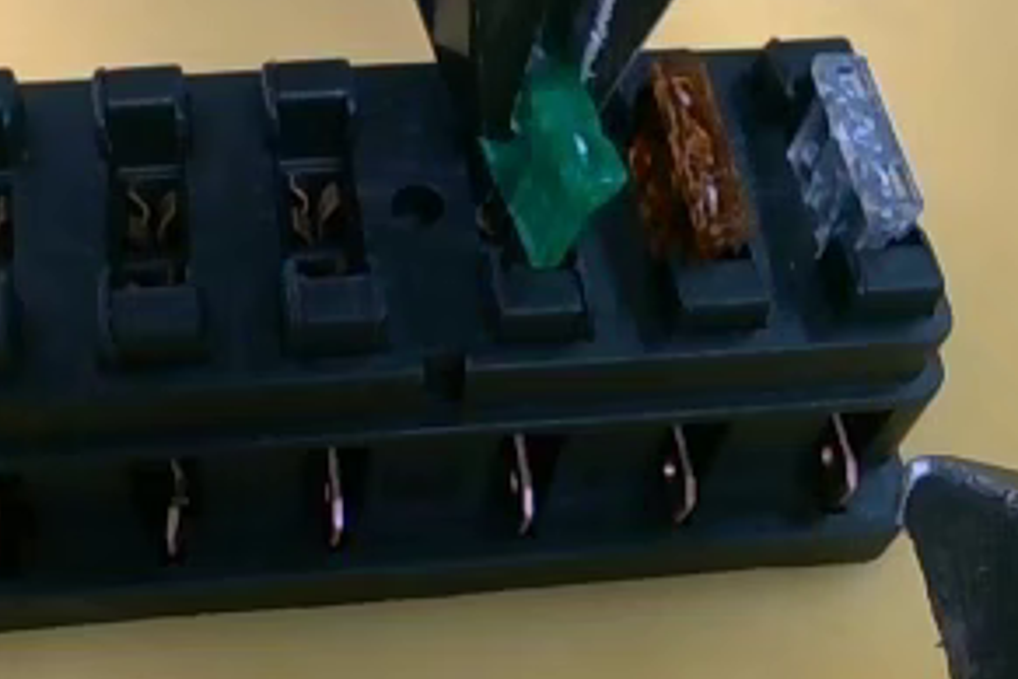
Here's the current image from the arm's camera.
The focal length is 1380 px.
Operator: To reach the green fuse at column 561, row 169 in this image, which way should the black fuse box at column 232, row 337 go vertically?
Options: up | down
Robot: up
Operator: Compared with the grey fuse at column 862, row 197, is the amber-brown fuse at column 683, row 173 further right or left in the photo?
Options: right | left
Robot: left
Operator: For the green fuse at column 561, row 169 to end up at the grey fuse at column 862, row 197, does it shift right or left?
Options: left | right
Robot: right
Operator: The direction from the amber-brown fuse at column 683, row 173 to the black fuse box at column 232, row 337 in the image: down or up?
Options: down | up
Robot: down
